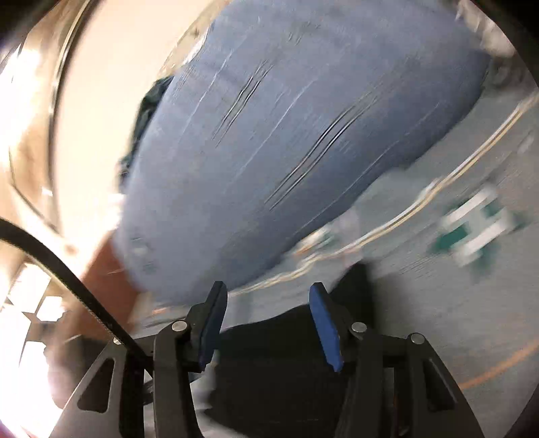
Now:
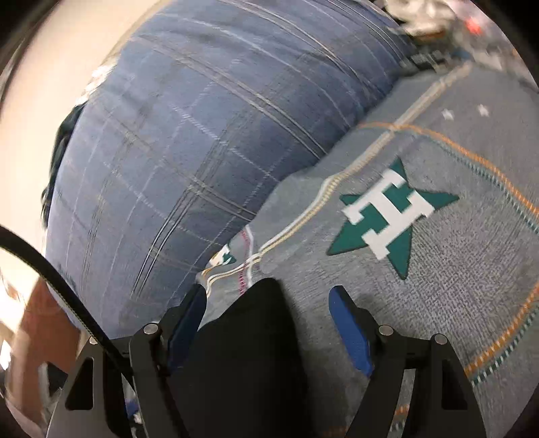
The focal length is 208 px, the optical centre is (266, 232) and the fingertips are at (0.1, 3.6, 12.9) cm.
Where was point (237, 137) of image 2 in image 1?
[346, 130]
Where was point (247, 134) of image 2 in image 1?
[356, 128]
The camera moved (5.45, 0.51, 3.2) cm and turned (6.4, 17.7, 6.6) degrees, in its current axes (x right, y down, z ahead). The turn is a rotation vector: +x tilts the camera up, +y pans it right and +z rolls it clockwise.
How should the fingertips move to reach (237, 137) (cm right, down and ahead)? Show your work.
Match in image 1: (346, 130)
Lens distortion: too large to triangulate
Depth ≈ 26.9 cm
Right of the camera ≈ -4.1 cm
Down from the camera ≈ -13.3 cm
Offset = (right, down, depth) − fingertips = (-4.1, -13.3, 26.9) − (0.1, 3.6, 12.9) = (-4.2, -16.9, 14.0) cm
Between the fingers? no
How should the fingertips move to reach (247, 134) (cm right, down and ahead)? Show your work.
Match in image 1: (356, 128)
Lens distortion: too large to triangulate
Depth ≈ 26.7 cm
Right of the camera ≈ -2.6 cm
Down from the camera ≈ -13.8 cm
Offset = (right, down, depth) − fingertips = (-2.6, -13.8, 26.7) − (0.1, 3.6, 12.9) = (-2.7, -17.4, 13.8) cm
Between the fingers? no
